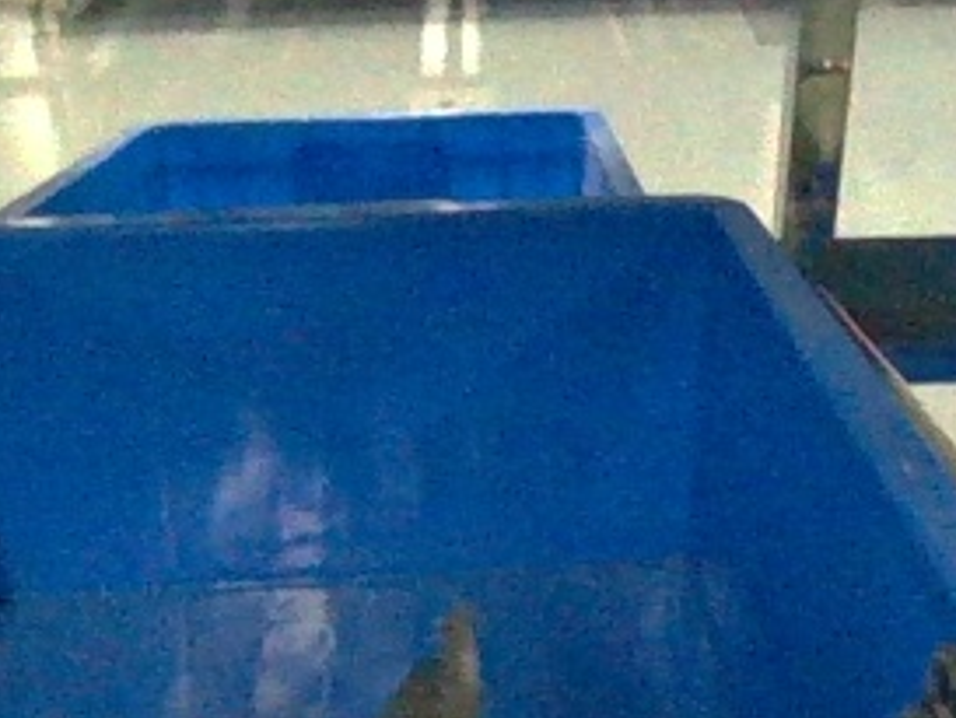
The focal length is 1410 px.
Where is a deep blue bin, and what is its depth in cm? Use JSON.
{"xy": [404, 155], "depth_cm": 101.0}
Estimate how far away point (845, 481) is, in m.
0.39
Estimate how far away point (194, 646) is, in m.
0.59
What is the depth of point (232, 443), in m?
0.60
